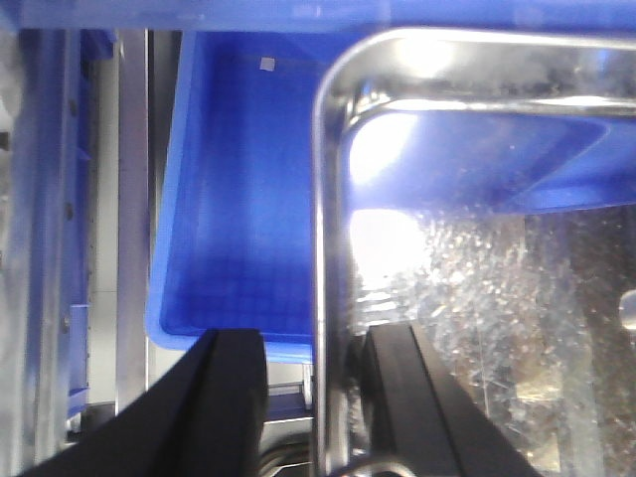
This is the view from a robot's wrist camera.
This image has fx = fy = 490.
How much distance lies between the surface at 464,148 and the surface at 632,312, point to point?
8.7cm

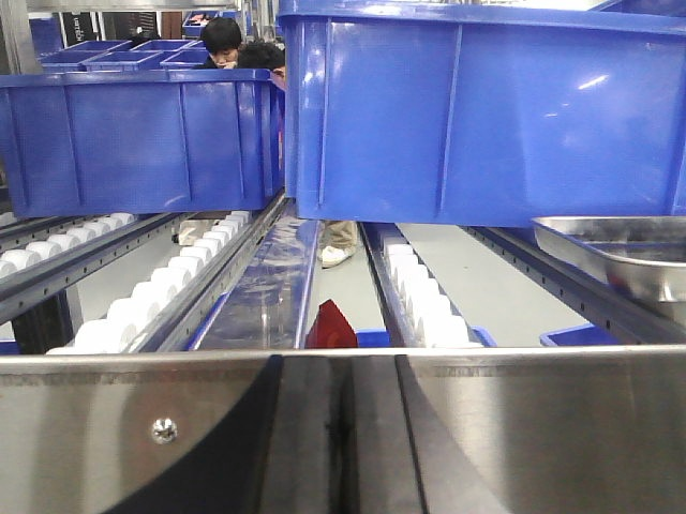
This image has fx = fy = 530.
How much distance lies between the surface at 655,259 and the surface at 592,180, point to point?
8.0cm

